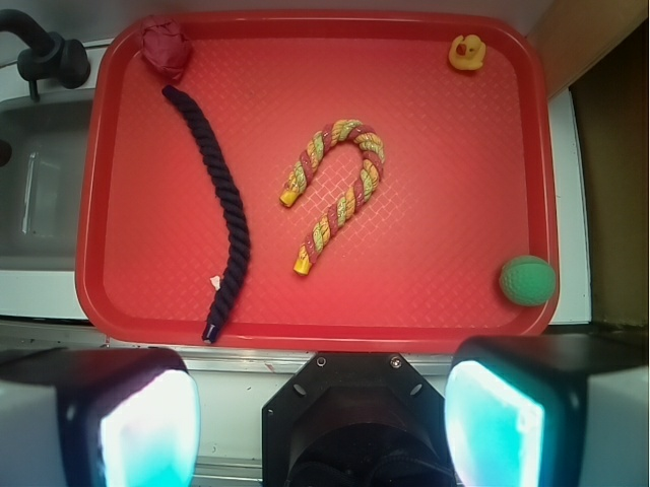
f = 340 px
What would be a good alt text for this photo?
A gripper's view from above of a red tray holding two pieces of rope, a small yellow duck, a green ball and a crumpled red object beside a sink.
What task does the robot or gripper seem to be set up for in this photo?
Picking up or sorting small objects
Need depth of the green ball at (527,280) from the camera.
10.4 inches from the camera.
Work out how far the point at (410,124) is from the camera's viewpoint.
I'd estimate 11.9 inches.
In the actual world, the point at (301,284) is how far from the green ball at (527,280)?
Approximately 7.3 inches.
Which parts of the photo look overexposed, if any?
The glowing gripper fingertips at the bottom
